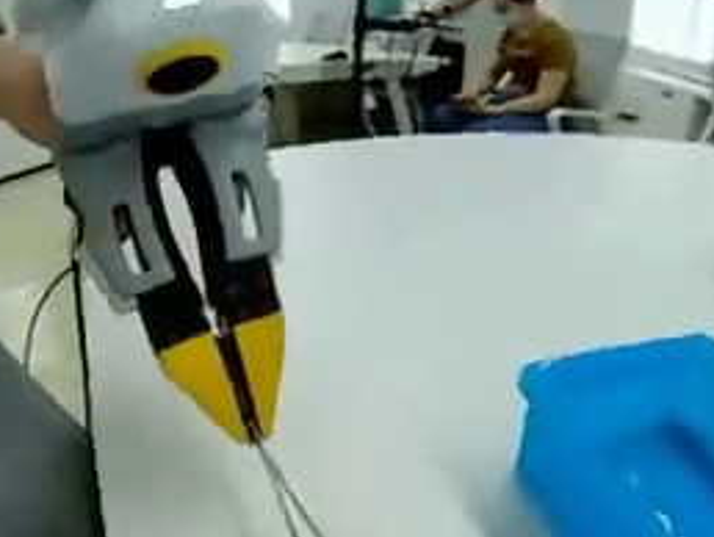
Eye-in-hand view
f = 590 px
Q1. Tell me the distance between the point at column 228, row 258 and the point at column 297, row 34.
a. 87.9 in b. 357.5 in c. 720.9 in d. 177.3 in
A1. d. 177.3 in

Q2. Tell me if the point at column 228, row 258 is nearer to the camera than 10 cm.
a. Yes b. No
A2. b. No

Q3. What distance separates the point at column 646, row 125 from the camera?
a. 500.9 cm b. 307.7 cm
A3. b. 307.7 cm

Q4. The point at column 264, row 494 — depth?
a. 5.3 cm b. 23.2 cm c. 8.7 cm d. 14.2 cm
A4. b. 23.2 cm

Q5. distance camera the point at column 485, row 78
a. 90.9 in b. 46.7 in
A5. a. 90.9 in

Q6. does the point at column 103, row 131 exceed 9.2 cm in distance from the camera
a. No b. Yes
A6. b. Yes

